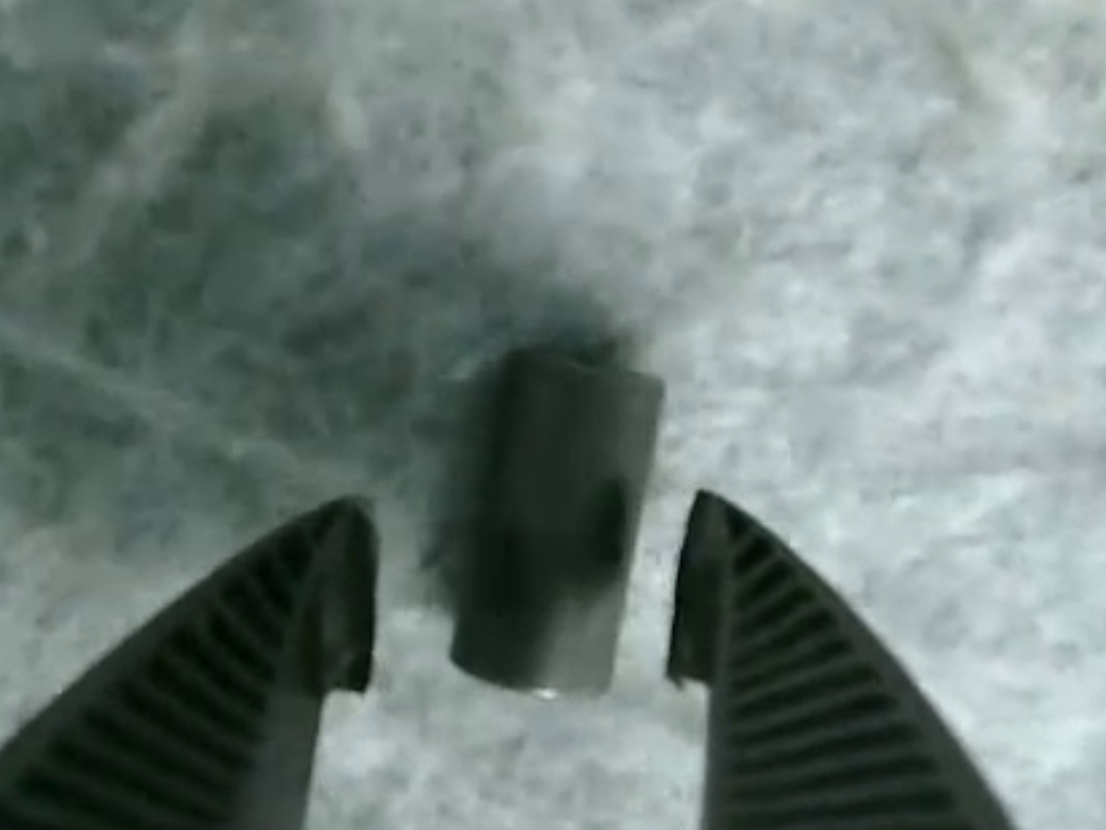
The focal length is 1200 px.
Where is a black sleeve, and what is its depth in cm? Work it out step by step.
Pixel: (553, 518)
Edge pixels: (518, 690), (580, 361)
Size in pixels = sqrt((580 - 518)^2 + (690 - 361)^2) = 335 px
True size: about 3.4 cm
Depth = focal length * true size / size in pixels = 1200 * 3.4 / 335 = 12.2 cm
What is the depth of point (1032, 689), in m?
0.138
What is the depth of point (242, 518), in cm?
13.1
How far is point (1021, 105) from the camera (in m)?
0.138
